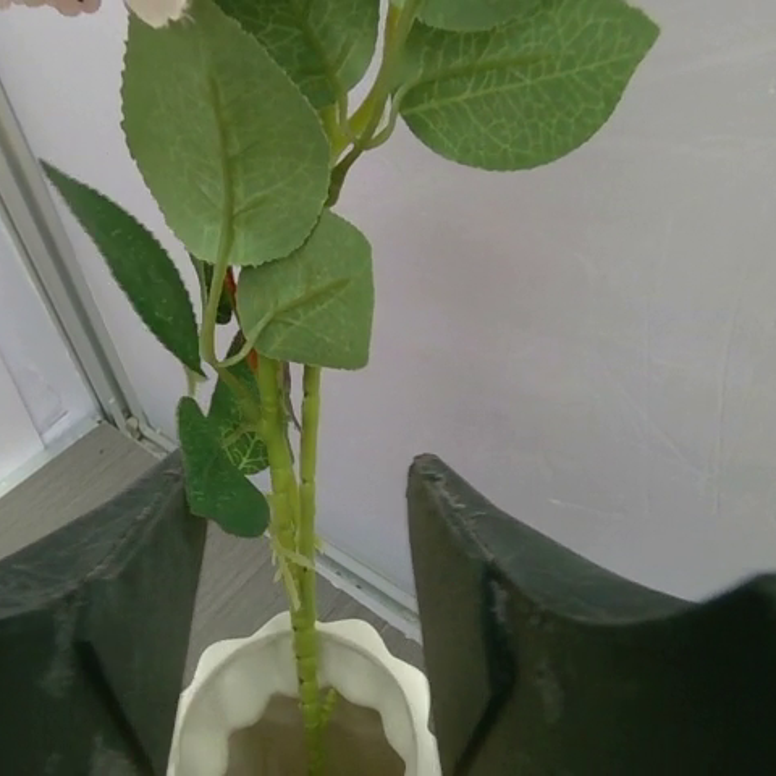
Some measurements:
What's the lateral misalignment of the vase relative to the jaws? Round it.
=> Roughly 2cm left for the vase.
